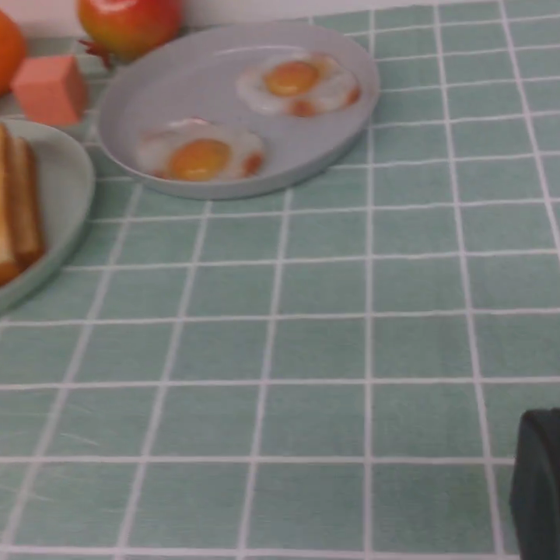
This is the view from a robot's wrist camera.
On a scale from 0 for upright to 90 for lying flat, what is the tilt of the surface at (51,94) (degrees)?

1 deg

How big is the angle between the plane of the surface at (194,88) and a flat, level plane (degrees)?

2 deg

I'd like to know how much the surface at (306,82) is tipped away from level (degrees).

3 deg

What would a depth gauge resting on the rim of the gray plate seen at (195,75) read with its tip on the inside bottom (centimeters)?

1.6 cm

